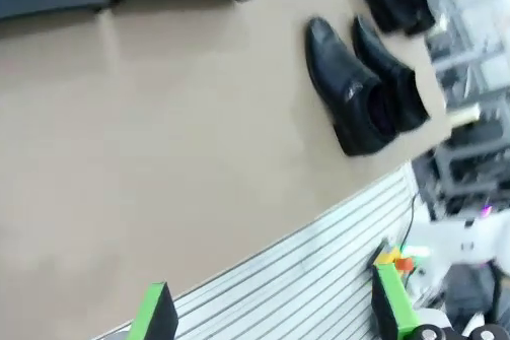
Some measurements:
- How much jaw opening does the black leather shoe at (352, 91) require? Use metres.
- About 0.104 m
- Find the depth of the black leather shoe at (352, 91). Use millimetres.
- About 610 mm
